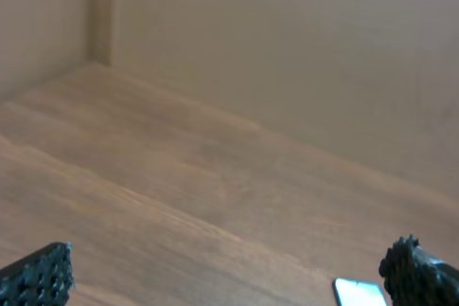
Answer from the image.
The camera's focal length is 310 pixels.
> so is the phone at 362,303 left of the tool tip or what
no
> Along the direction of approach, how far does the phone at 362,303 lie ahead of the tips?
22.9cm
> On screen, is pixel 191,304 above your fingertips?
no
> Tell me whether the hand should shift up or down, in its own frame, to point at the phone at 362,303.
down
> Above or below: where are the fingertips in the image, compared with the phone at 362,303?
above
